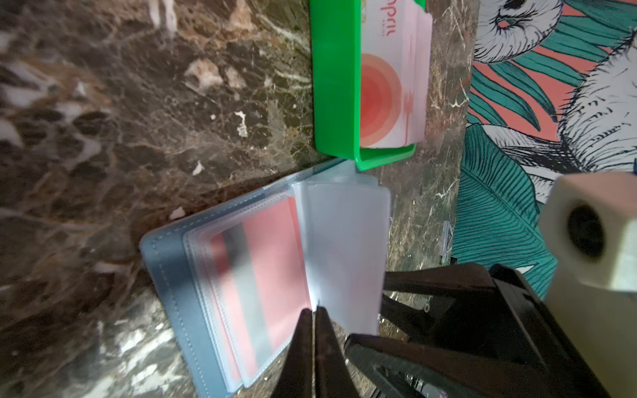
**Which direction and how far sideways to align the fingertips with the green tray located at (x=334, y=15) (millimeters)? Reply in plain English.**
The horizontal offset in the image from the tool tip to the green tray is 12 mm right.

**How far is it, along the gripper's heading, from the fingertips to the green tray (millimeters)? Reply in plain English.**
To be level with the green tray, the gripper must still advance 85 mm.

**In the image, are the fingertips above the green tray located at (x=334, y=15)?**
No.

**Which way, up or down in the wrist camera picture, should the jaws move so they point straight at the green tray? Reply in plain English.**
In the gripper's camera frame, the direction toward the green tray is up.

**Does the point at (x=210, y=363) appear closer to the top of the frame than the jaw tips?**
No.

